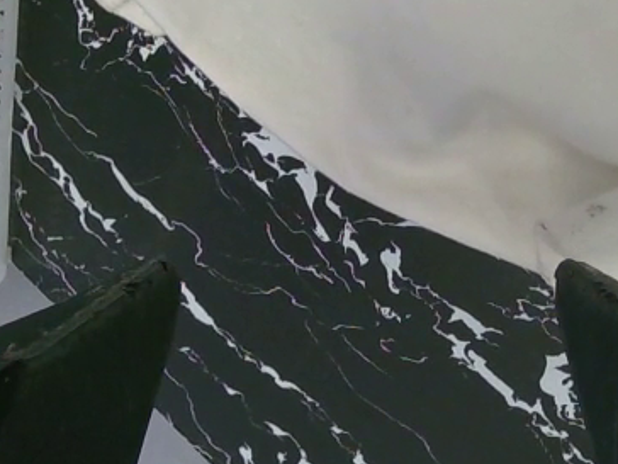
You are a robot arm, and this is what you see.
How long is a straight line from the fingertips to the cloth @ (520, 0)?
approximately 0.089 metres

